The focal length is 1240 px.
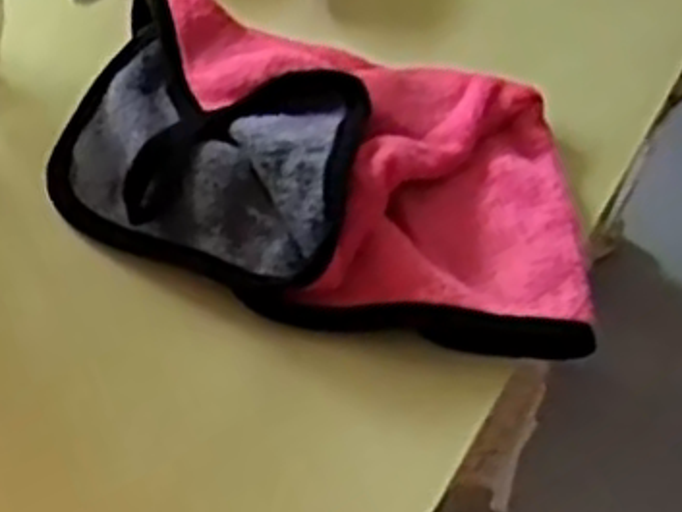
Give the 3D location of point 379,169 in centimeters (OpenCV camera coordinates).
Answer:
(1.4, -3.1, 45.4)

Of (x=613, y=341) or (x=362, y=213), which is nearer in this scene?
(x=362, y=213)

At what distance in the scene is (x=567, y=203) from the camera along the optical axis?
47.9cm

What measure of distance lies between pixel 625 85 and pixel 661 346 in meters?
0.734

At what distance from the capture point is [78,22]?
52.8cm

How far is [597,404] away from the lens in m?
1.304

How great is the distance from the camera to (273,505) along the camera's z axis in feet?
1.377

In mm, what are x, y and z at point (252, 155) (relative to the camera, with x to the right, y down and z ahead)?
(-33, -36, 454)

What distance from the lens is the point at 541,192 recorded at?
479 millimetres

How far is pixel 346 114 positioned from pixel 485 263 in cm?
7.5

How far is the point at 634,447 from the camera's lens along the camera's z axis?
4.231ft

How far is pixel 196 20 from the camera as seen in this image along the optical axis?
0.503 metres

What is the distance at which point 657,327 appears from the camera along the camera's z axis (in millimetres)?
1215

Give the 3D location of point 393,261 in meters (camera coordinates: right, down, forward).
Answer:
(0.018, 0.002, 0.445)

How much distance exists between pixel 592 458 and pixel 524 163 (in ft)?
2.951

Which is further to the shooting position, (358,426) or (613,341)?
(613,341)

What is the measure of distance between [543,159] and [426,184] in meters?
0.047

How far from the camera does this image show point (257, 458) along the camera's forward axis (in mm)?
424

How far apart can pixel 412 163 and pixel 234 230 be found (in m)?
0.072

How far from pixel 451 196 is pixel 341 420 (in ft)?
0.332
